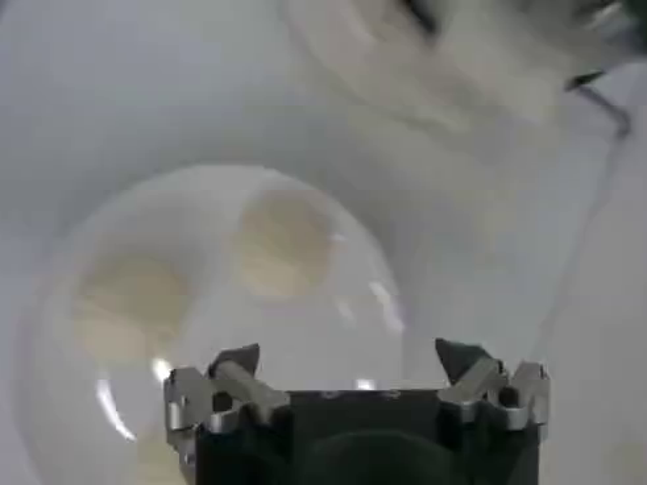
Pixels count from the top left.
(1) Farther one, pixel (303, 30) or pixel (625, 432)?
Solution: pixel (625, 432)
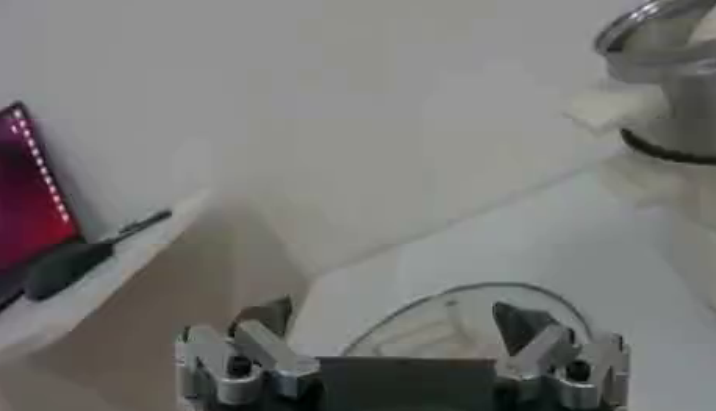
(2) Farther one, pixel (221, 318) or pixel (297, 157)?
Solution: pixel (221, 318)
